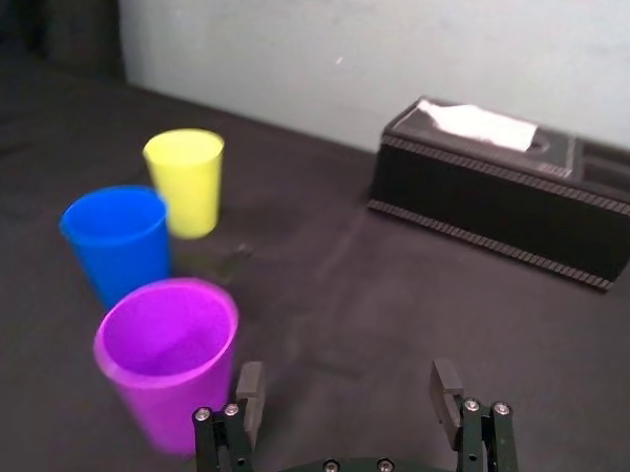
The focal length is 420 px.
Question: camera to pixel (336, 48) distance pls
Answer: about 791 millimeters

Question: Quick sanity check: pixel (574, 218) more than 190 millimeters out from the camera?
Answer: yes

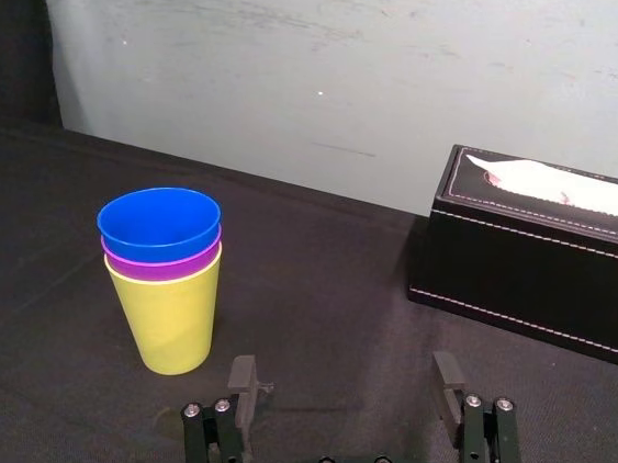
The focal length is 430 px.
Question: camera to pixel (240, 205) distance pls
Answer: about 460 millimeters

Question: Quick sanity check: pixel (46, 238) more than 700 millimeters out from the camera?
Answer: no

